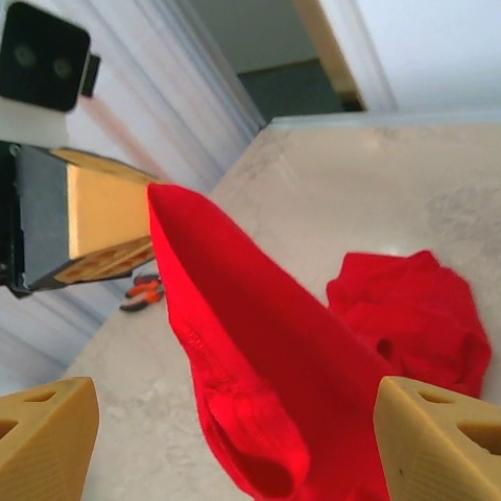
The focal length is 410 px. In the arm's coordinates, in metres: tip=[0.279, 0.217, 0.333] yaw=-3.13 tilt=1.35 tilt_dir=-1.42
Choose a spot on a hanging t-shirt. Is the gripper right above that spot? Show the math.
Hanging t-shirt: at (257, 334)
Spot straight below the gripper: below the image
Offset right in the image ≈ -0.015 m
Offset up in the image ≈ 0.048 m
Image right, in the arm's axes = (cos(yaw), sin(yaw)) = (cos(-3.13), sin(-3.13)) = (-1.000, -0.012)
Image up, in the arm's axes = (-sin(yaw), cos(yaw)) = (0.012, -1.000)
Move = offset right × image right + offset up × image up = -0.015 × (-1.000, -0.012) + 0.048 × (0.012, -1.000) = (0.016, -0.048) m
Goal = tip + move = (0.279, 0.217) + (0.016, -0.048) = (0.295, 0.169) m
Distance to move = √(0.016² + (-0.048)²) = 0.051 m
Lined up (within 0.02 m)? 0.051 ≥ 0.02, so no
